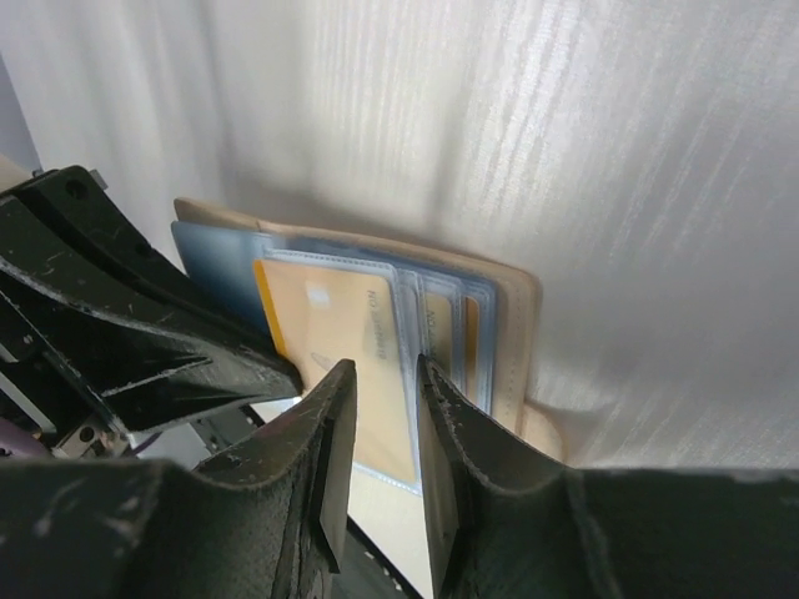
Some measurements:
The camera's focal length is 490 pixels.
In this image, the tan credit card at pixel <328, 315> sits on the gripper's left.
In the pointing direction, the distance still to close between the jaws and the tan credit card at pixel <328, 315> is 2 centimetres.
